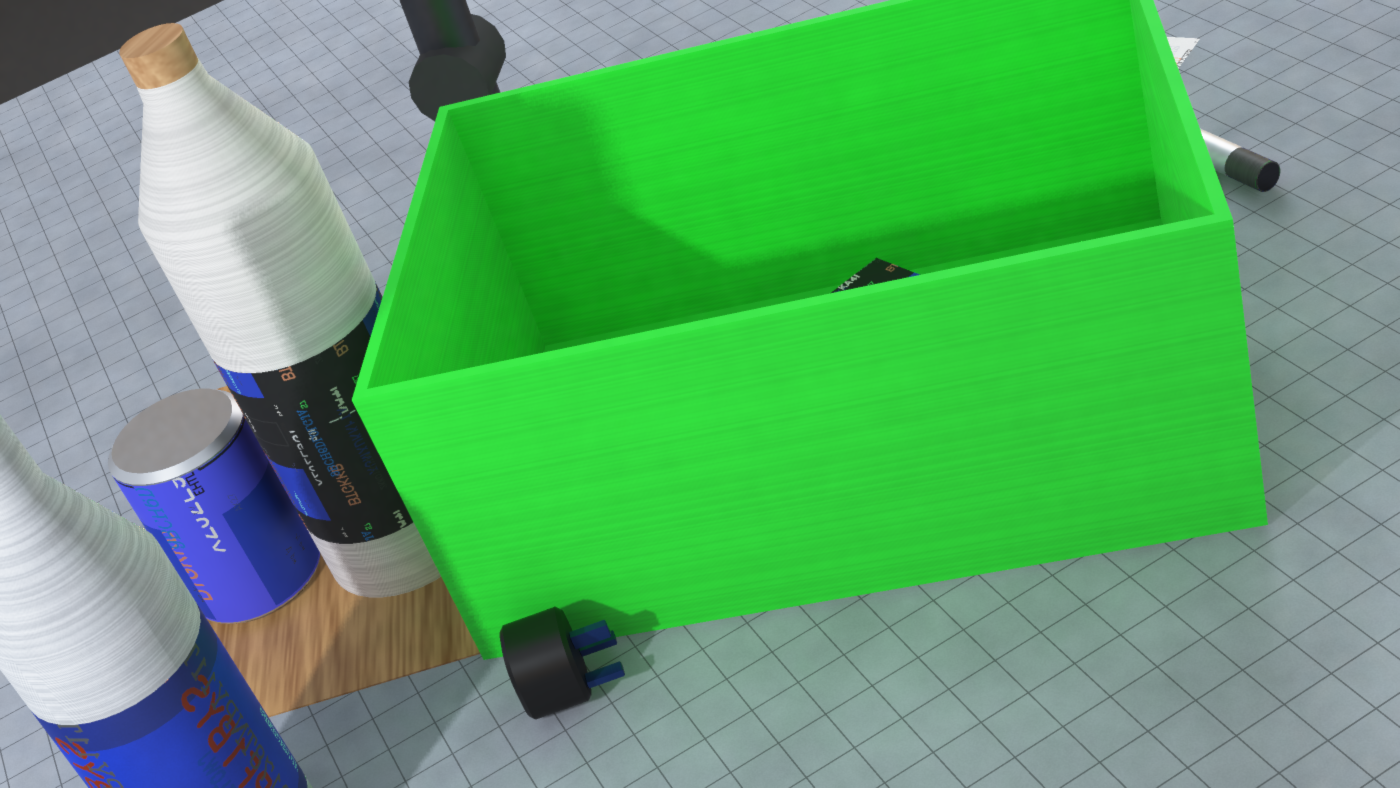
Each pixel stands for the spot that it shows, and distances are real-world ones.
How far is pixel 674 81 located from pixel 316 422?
27.0 cm

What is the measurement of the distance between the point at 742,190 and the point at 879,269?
0.123 m

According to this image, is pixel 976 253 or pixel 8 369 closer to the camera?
pixel 976 253

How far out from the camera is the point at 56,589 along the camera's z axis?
0.676 m

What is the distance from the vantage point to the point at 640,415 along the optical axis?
78.9 cm

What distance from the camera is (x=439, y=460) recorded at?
80.9 cm

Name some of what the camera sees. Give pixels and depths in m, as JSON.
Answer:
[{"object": "battery", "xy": [1241, 163], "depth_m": 1.013}, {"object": "bottle", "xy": [273, 302], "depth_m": 0.834}]

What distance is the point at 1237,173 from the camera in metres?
1.016

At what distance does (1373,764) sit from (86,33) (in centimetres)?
341.8

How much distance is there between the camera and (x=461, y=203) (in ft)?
3.208

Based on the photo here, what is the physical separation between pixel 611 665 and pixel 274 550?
21.5cm

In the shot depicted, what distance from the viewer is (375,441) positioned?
80.3 centimetres

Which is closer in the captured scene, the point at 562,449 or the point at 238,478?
the point at 562,449

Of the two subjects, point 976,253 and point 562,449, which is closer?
point 562,449

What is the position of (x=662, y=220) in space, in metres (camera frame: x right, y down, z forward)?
(-0.021, -0.099, 1.027)

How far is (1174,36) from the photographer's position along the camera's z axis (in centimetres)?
117.1

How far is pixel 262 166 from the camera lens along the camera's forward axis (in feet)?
2.671

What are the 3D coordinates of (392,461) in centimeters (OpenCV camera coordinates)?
(-13.9, 3.1, 81.1)
